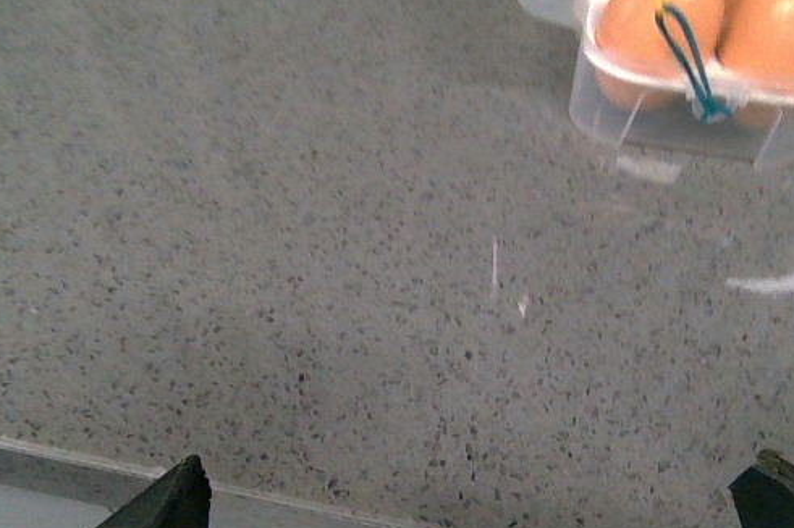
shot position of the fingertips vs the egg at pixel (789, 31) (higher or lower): lower
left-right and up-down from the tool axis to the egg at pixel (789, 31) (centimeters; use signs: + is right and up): [12.0, 5.2]
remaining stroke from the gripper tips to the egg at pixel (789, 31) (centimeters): 16.3
